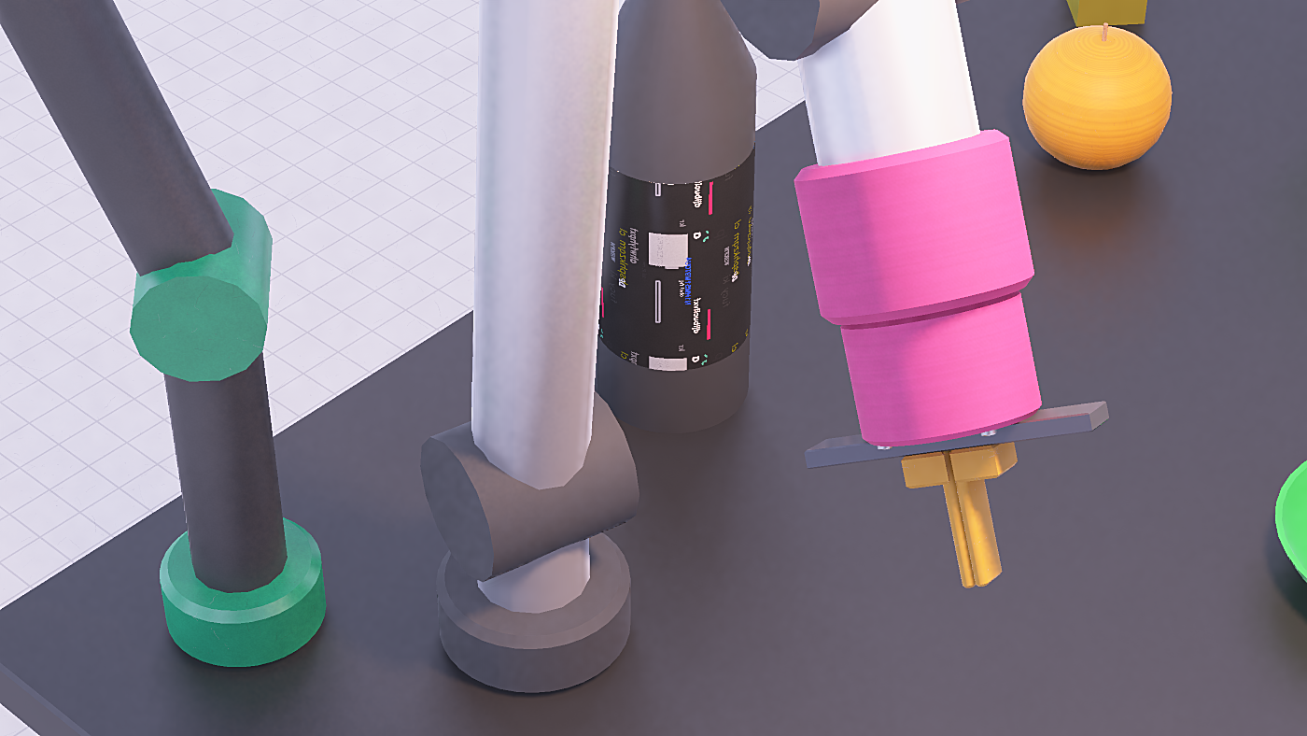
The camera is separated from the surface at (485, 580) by 115.8 cm.
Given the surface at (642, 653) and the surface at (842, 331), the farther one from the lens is the surface at (642, 653).
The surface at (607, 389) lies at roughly 133.9 cm from the camera.
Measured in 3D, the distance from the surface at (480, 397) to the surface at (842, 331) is 30.4 cm.
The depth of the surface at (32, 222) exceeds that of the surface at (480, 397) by 160.5 cm.
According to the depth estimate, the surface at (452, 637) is 119.6 cm from the camera.
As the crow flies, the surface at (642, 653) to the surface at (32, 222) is 164.9 cm.
